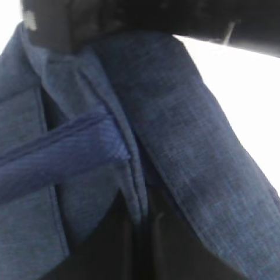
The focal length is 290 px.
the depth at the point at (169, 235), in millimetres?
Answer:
Roughly 81 millimetres.
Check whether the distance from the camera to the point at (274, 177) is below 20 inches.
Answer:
yep
